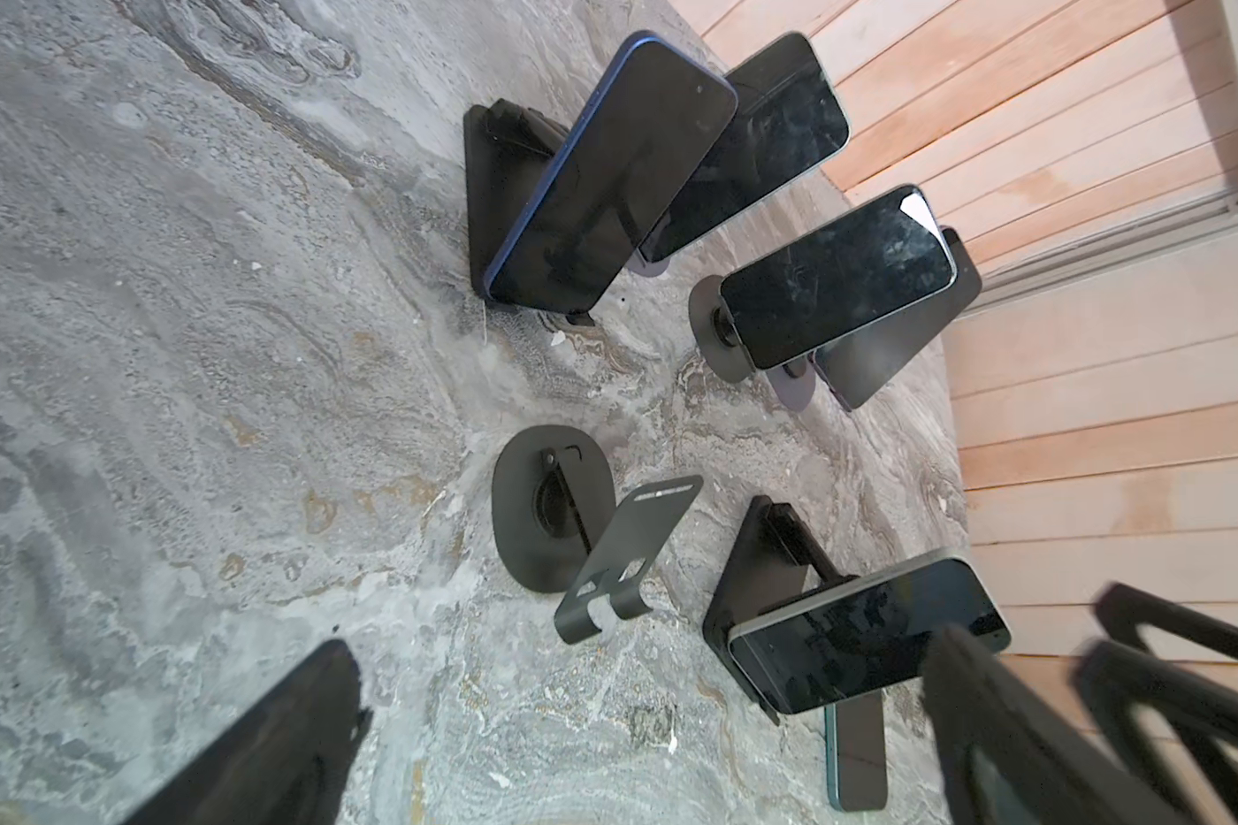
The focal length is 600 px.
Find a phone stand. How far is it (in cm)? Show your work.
Pixel: (547, 477)
Edges: (492, 505), (650, 566)
Size in pixels = sqrt((650 - 492)^2 + (566 - 505)^2) = 169 px
Actual size ≈ 8.6 cm
Depth = focal length * actual size / size in pixels = 600 * 8.6 / 169 = 30.5 cm
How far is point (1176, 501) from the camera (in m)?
0.654
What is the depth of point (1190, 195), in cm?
72.6
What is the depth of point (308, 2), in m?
0.310
